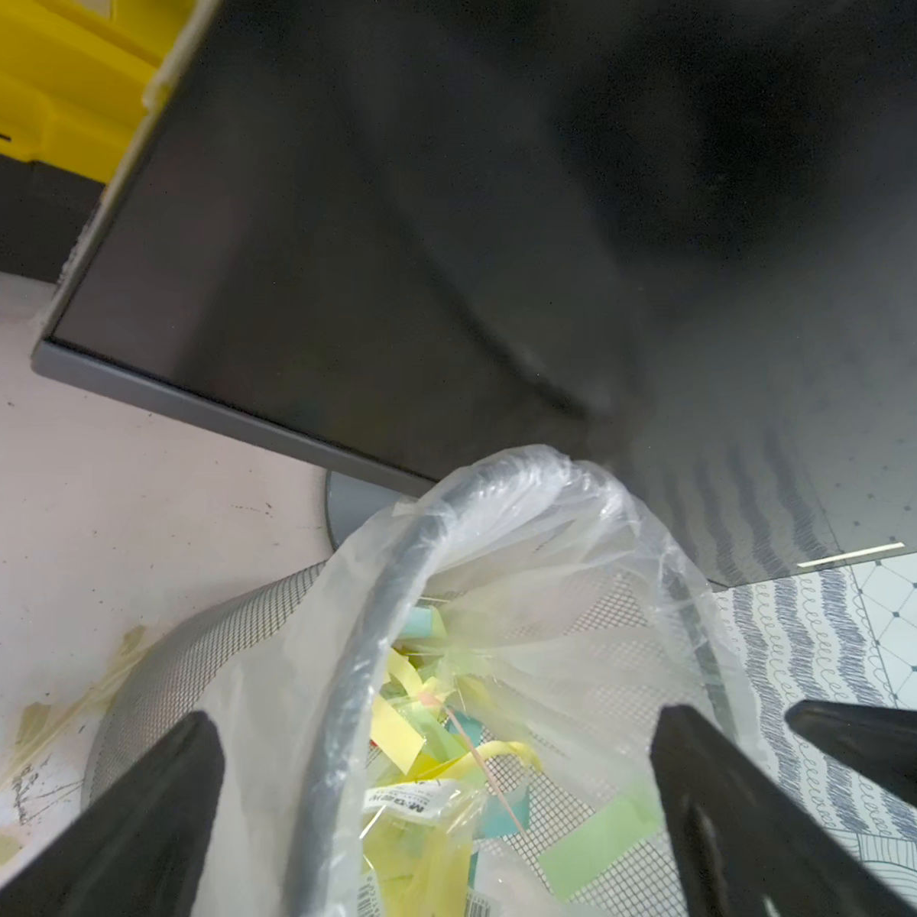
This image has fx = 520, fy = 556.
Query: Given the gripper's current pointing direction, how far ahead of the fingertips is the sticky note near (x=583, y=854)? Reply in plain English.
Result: Only counting the approach direction, the sticky note near (x=583, y=854) is forward of the fingertip plane by 77 mm.
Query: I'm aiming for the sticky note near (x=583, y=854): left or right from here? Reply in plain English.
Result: Compared with the jaws, the sticky note near (x=583, y=854) is off to the right.
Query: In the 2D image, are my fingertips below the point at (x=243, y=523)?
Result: Yes.
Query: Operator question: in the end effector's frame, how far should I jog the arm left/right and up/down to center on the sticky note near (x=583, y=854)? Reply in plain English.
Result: To line the gripper up with the sticky note near (x=583, y=854) in its own frame, it should move 70 mm to the right and 191 mm down.
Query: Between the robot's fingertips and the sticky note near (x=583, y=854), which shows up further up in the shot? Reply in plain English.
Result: The robot's fingertips are further up in the shot.
